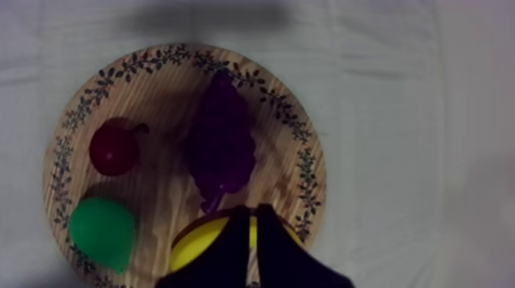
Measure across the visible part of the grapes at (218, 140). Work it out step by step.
True size ≈ 6.2 cm
Endpoints: (184, 147), (251, 135)
Apparent size = √((251 − 184)² + (147 − 135)²) = 68 px
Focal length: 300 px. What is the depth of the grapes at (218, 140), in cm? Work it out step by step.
Distance = focal length × true size / apparent size = 300 × 6.2 / 68 = 27.4 cm
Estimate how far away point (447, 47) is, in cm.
37.8
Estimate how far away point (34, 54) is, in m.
0.226
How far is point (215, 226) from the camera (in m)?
0.280
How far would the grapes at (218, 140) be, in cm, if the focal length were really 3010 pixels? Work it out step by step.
Distance = focal length × true size / apparent size = 3010 × 6.2 / 68 = 274.4 cm
